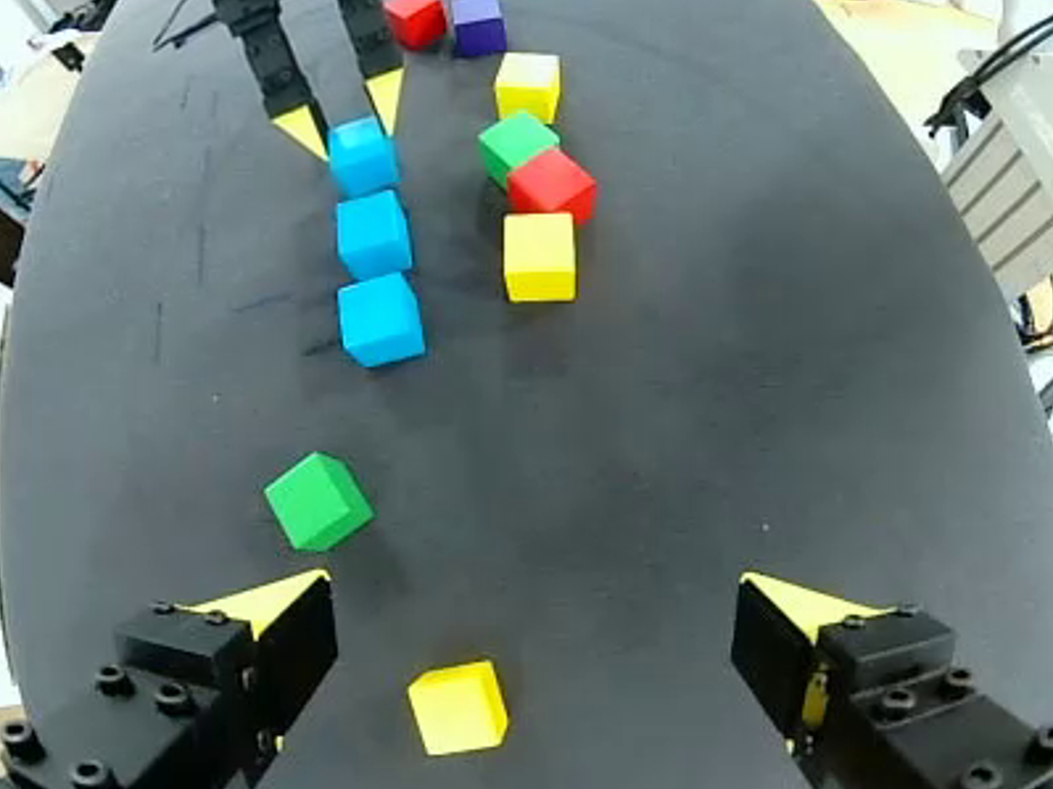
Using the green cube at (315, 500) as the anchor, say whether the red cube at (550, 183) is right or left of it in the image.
right
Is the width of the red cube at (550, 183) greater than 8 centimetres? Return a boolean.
false
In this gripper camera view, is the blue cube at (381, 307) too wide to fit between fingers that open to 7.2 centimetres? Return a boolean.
false
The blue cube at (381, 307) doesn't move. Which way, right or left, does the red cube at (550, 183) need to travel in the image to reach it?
left
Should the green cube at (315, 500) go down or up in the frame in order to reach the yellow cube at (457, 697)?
down
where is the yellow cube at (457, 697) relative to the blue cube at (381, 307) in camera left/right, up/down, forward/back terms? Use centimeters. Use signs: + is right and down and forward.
(3.7, 15.2, -5.0)
